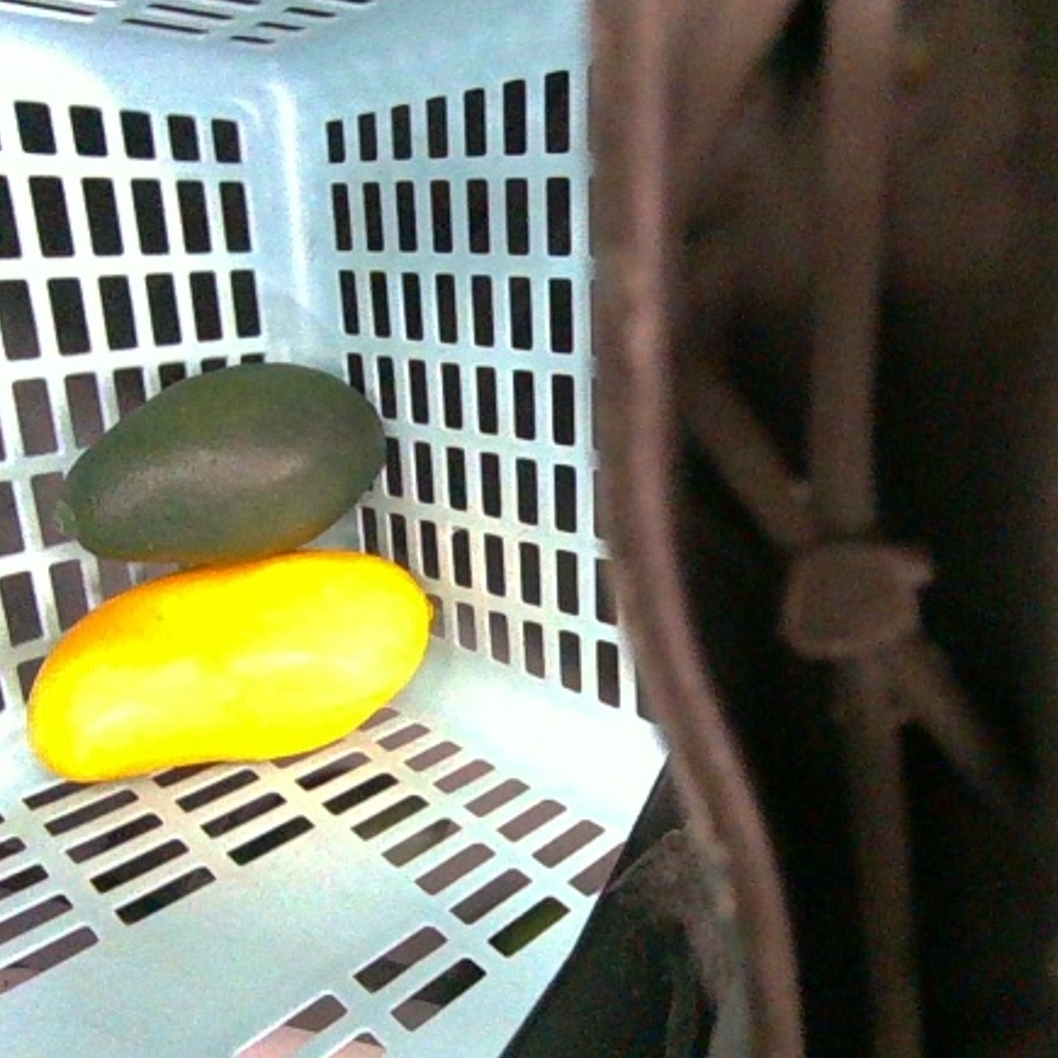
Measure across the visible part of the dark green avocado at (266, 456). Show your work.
True span ~ 9.6 cm
Endpoints: (65, 507), (382, 428)
Span in the image = sqrt((382 - 65)**2 + (507 - 428)**2) = 327 px
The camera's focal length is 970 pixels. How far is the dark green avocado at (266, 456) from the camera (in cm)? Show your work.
Depth = focal length * true span / span in the image = 970 * 9.6 / 327 = 28.5 cm
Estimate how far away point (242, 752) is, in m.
0.30
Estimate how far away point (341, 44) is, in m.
0.29
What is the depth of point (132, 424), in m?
0.28
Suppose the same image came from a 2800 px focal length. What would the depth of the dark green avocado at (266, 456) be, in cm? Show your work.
Depth = focal length * true span / span in the image = 2800 * 9.6 / 327 = 82.2 cm
